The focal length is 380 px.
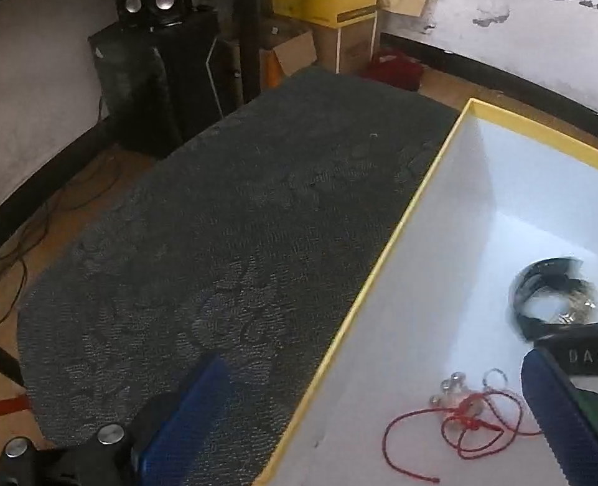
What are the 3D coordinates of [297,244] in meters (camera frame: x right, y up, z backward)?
(-0.001, -0.001, -0.320)

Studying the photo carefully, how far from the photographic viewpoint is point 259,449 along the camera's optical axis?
0.216 m

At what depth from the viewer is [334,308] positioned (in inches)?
11.00

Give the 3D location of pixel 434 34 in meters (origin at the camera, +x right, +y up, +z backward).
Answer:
(0.540, 0.899, -1.375)

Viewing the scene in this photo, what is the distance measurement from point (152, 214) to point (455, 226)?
283mm

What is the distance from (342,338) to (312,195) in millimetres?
217

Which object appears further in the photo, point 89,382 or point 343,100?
point 343,100

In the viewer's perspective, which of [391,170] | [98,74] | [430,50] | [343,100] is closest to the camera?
[391,170]

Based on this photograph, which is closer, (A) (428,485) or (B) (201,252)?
(A) (428,485)

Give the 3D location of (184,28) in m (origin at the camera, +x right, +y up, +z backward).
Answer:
(-0.304, 0.518, -0.803)

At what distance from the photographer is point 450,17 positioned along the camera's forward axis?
1.278 metres

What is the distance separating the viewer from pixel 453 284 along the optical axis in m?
0.284

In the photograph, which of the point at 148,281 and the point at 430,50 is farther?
the point at 430,50

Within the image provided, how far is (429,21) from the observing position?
134.9cm

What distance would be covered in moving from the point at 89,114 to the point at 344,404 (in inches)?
47.82

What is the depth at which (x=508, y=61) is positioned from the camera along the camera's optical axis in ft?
4.122

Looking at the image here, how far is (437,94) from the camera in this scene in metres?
1.340

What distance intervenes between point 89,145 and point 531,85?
167.3cm

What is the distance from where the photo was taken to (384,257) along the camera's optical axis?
18.2cm

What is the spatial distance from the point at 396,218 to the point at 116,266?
0.840 feet

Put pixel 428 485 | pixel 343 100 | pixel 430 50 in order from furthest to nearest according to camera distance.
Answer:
pixel 430 50
pixel 343 100
pixel 428 485

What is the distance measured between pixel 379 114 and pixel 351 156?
9.7cm

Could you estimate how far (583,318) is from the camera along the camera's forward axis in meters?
0.223
